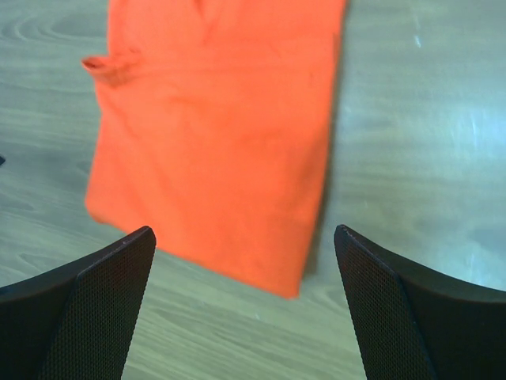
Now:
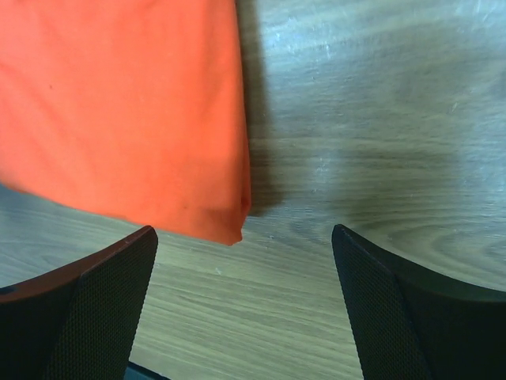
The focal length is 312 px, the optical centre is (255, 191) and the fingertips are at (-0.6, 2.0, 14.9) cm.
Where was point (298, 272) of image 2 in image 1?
[324, 327]
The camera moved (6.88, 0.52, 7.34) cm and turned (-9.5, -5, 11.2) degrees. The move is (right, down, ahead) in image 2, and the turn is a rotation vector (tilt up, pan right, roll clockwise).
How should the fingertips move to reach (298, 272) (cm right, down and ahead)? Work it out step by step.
Same point in image 1: (324, 327)
Lens distortion: small
Without the rotation = (324, 327) rotated by (9.5, 5, -11.2) degrees = (368, 254)
Parallax in x = 368 − 298 = 70 px
Pixels from centre = 368 − 255 = 113 px
Depth = (focal length × move right − pixels from centre × move ahead) ÷ parallax = (312 × 6.88 − 113 × 7.34) ÷ 70 = (2146.56 − 829.42) ÷ 70 = 1317.14 ÷ 70 = 18.8 cm
Right of the camera = (x − centre x) × depth ÷ focal length = (298 − 255) × 18.8 ÷ 312 = 2.6 cm
Down from the camera = (y − centre y) × depth ÷ focal length = (272 − 191) × 18.8 ÷ 312 = 4.9 cm
Offset = (right, down, depth) − fingertips = (2.6, 4.9, 18.8) − (-0.6, 2.0, 14.9) = (3.2, 2.9, 3.9) cm
Is that point where the fingertips would close? no
